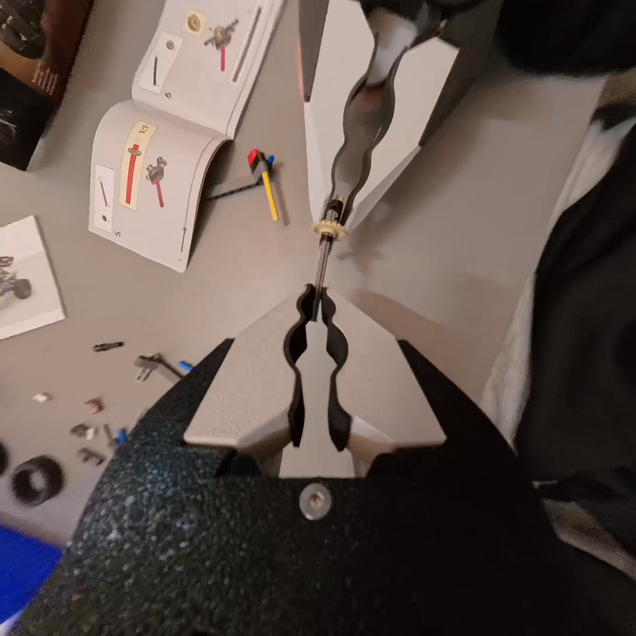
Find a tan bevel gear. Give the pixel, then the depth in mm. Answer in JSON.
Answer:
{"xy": [328, 231], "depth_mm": 148}

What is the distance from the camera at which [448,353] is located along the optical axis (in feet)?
0.74

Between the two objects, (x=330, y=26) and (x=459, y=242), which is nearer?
(x=330, y=26)

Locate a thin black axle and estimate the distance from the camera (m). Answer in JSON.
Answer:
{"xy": [321, 266], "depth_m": 0.150}

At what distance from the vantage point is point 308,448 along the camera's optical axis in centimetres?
23.9

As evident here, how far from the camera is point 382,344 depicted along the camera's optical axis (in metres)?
0.10

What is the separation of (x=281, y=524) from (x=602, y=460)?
11.61 inches

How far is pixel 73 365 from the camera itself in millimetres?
259

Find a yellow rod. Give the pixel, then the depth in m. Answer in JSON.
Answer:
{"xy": [265, 179], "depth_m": 0.218}

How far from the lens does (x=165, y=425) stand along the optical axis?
67 millimetres

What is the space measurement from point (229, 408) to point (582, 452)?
0.953 feet

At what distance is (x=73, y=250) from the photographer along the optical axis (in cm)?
25.6

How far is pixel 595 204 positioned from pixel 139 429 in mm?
342

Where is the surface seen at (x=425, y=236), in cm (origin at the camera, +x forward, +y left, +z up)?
(22.5, -9.1, 6.9)

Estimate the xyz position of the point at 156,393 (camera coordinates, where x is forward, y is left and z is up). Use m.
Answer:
(0.251, 0.152, -0.071)

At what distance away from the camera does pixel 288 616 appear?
3.8 centimetres

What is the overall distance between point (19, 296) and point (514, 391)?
487mm

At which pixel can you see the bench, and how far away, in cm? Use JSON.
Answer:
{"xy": [240, 302], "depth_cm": 24.2}

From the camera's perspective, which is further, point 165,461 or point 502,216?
point 502,216

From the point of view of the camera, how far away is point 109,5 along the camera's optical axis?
24.5 centimetres

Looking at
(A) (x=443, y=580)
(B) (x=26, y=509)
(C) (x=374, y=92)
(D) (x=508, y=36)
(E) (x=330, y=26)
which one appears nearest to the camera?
(A) (x=443, y=580)

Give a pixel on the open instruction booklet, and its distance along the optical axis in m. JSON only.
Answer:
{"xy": [161, 165], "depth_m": 0.223}
